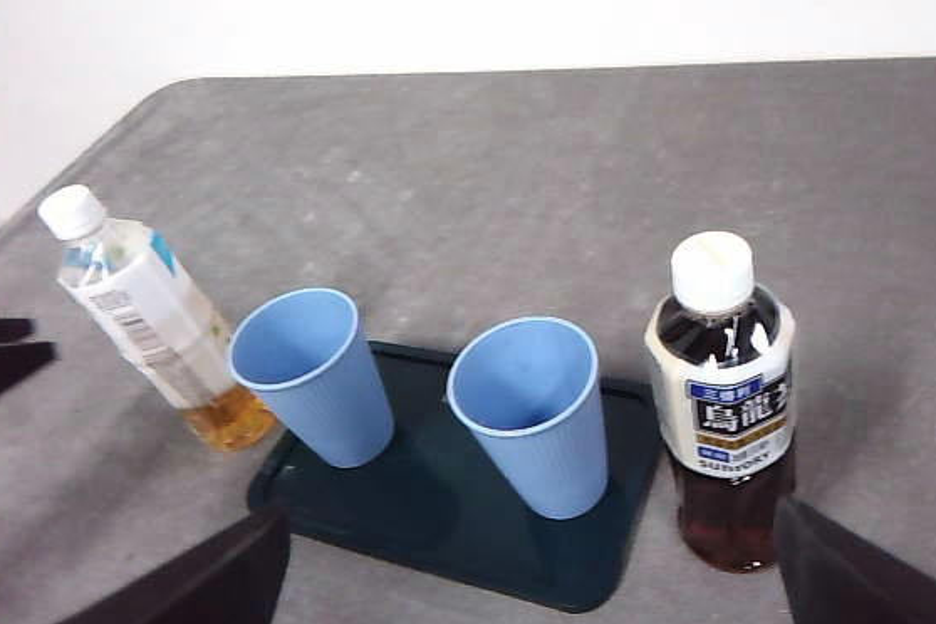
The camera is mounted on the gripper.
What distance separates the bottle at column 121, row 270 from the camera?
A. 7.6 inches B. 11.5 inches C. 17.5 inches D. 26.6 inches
C. 17.5 inches

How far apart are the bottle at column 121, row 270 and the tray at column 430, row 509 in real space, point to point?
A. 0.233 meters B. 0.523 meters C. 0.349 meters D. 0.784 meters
A. 0.233 meters

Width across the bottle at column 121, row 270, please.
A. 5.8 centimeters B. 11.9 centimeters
A. 5.8 centimeters

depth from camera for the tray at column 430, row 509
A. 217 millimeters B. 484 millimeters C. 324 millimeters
B. 484 millimeters

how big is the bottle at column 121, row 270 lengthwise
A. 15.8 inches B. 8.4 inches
B. 8.4 inches

